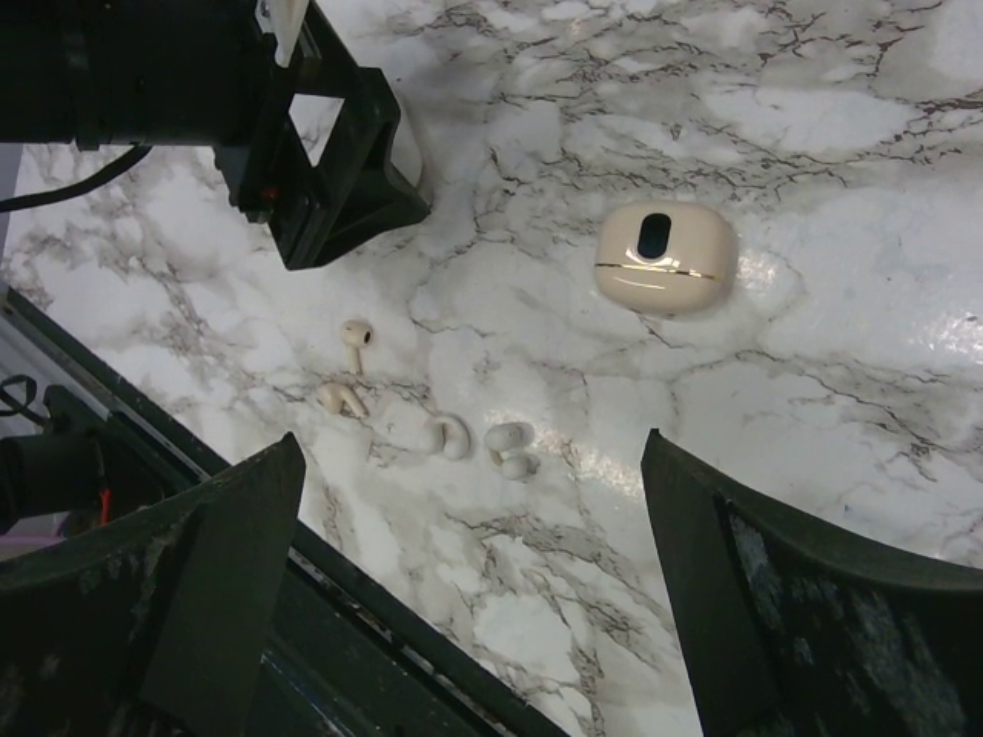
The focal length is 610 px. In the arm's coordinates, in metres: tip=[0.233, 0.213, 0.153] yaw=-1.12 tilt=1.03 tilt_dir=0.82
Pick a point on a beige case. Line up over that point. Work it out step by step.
Beige case: pixel (684, 280)
Going straight down, the gripper lands at: (643, 428)
Error right in the picture ≈ 0.025 m
Error up in the picture ≈ 0.059 m
Picture right, in the arm's axes = (cos(yaw), sin(yaw)) = (cos(-1.12), sin(-1.12)) = (0.436, -0.900)
Picture up, in the arm's axes = (-sin(yaw), cos(yaw)) = (0.900, 0.436)
Move = error right × picture right + error up × picture up = 0.025 × (0.436, -0.900) + 0.059 × (0.900, 0.436) = (0.064, 0.003) m
Goal = tip + move = (0.233, 0.213) + (0.064, 0.003) = (0.297, 0.216) m
Distance to move = √(0.064² + 0.003²) = 0.064 m
Lined up to begin with (within 0.02 m)? 0.064 ≥ 0.02, so no
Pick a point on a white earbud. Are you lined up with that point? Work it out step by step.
White earbud: pixel (446, 433)
Going straight down, the gripper lands at: (643, 428)
Error right in the picture ≈ -0.105 m
Error up in the picture ≈ -0.004 m
Picture right, in the arm's axes = (cos(yaw), sin(yaw)) = (cos(-1.12), sin(-1.12)) = (0.436, -0.900)
Picture up, in the arm's axes = (-sin(yaw), cos(yaw)) = (0.900, 0.436)
Move = error right × picture right + error up × picture up = -0.105 × (0.436, -0.900) + (-0.004) × (0.900, 0.436) = (-0.049, 0.093) m
Goal = tip + move = (0.233, 0.213) + (-0.049, 0.093) = (0.184, 0.306) m
Distance to move = √((-0.049)² + 0.093²) = 0.105 m
Lined up (within 0.02 m)? 0.105 ≥ 0.02, so no
